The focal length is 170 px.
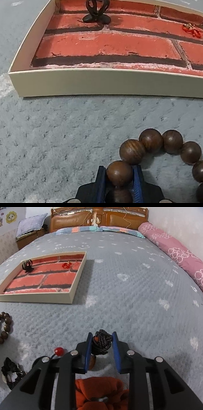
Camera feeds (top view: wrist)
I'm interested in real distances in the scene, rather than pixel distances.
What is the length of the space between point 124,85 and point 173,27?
0.708ft

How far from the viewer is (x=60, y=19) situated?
281 millimetres

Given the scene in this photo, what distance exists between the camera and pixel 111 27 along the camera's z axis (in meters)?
0.264

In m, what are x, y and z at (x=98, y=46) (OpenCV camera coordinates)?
(-0.005, -0.074, 0.225)

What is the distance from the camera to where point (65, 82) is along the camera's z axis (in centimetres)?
15.5

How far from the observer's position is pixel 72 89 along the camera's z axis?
0.163m

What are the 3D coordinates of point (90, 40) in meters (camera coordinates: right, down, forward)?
(-0.017, -0.085, 0.233)

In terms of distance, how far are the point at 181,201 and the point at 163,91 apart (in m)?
0.107

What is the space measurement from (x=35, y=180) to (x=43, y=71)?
8.9 centimetres

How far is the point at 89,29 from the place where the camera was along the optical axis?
0.254 meters

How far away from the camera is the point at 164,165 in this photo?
5.09 inches

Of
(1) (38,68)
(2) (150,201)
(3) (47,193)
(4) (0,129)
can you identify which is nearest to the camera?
(2) (150,201)

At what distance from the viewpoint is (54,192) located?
0.113 meters

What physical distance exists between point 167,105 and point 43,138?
12.3 centimetres

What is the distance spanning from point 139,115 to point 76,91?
2.53 inches

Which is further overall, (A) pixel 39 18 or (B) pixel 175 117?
(A) pixel 39 18

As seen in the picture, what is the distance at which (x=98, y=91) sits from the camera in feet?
0.551

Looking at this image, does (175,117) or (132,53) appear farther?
(132,53)

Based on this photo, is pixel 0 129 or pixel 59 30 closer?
pixel 0 129

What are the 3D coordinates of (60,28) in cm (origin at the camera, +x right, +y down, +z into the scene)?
(-6.6, -11.8, 25.6)

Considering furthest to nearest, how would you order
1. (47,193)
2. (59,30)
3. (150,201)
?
(59,30), (47,193), (150,201)

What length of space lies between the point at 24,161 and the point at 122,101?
0.106 metres

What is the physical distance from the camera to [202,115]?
165 millimetres
